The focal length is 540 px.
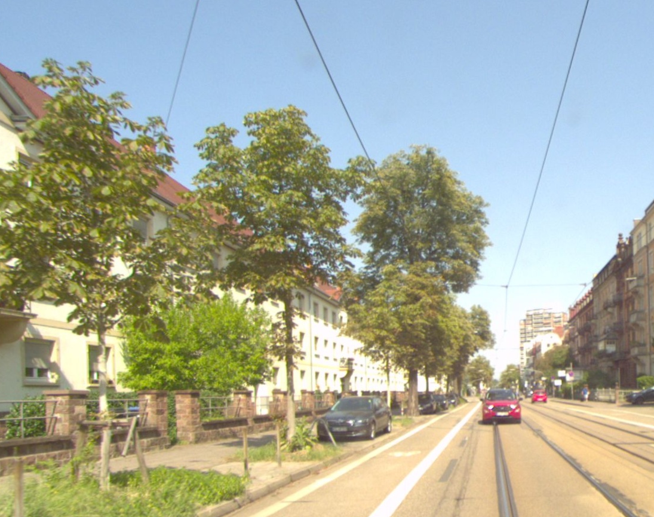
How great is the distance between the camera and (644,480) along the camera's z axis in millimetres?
7365

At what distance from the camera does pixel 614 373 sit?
63794 millimetres

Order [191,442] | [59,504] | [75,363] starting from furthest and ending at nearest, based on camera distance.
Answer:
[75,363] > [191,442] > [59,504]

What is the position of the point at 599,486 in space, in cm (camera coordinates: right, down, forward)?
(417, 341, 728)

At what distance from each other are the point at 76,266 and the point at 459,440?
12.5m

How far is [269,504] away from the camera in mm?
8756

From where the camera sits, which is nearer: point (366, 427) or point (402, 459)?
point (402, 459)

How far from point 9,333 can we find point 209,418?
5981 millimetres

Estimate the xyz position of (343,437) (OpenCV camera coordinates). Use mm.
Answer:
(484, 5623, 17473)

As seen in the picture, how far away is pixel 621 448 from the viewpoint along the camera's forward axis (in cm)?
1151

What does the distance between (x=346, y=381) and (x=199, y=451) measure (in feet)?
134

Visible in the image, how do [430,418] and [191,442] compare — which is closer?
[191,442]

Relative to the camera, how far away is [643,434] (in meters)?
14.5

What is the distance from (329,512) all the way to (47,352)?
16729 millimetres

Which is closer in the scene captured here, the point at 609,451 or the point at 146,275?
the point at 146,275

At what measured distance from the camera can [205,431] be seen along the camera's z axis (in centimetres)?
1768

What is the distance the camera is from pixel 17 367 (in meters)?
20.3

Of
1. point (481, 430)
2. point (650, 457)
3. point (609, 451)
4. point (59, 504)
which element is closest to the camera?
point (59, 504)

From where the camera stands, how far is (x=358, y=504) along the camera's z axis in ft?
26.1

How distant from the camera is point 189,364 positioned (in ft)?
76.2

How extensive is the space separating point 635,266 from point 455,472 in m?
58.5

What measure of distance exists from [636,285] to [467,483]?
55070 millimetres

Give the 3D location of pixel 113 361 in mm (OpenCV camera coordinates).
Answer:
(-7917, 4255, 24416)
